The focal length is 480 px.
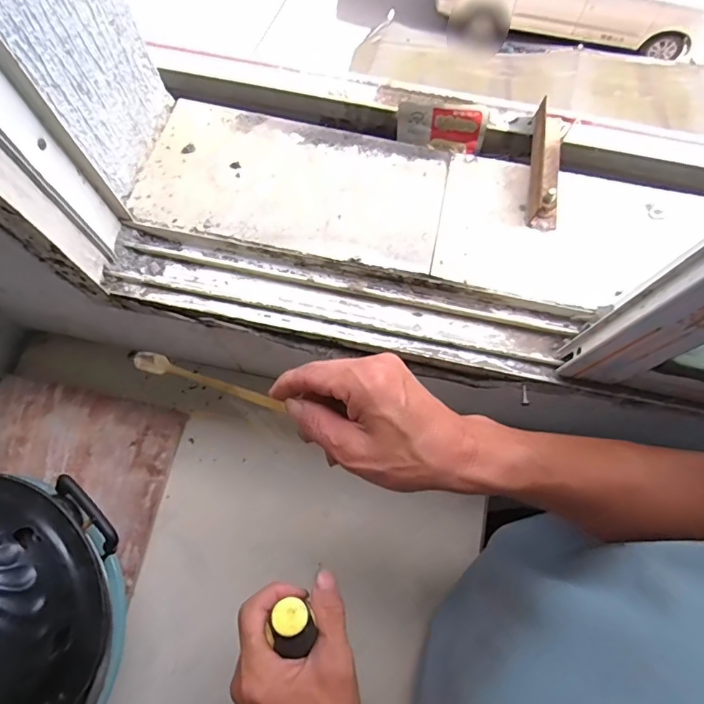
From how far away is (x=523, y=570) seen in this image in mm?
379

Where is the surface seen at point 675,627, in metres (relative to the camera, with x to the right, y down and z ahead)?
(0.147, 0.125, 0.219)

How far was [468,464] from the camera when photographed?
0.991 feet

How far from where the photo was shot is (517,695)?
27.7 centimetres

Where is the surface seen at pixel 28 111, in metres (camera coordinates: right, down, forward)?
(-0.199, -0.148, 0.297)

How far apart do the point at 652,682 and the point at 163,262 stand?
1.400 feet

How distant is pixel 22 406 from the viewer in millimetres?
571

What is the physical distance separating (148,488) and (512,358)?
1.383ft

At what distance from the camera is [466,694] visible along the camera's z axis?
0.332 meters

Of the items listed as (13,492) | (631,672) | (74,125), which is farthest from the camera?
(13,492)

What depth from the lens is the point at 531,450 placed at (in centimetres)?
30.9

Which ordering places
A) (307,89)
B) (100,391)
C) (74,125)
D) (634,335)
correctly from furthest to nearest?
(100,391)
(307,89)
(74,125)
(634,335)

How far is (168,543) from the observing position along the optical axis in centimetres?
54.8

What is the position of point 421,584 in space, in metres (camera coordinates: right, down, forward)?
(0.079, 0.261, 0.543)

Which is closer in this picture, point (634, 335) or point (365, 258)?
point (634, 335)

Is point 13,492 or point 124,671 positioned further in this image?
point 124,671

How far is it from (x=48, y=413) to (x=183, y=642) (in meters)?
0.304

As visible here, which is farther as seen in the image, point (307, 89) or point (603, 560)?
point (307, 89)

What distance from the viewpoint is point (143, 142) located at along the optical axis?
0.451 metres

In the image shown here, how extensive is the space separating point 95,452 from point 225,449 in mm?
147

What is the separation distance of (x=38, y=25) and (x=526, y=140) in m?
0.414

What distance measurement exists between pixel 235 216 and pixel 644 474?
374 millimetres

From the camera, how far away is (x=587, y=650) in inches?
9.89
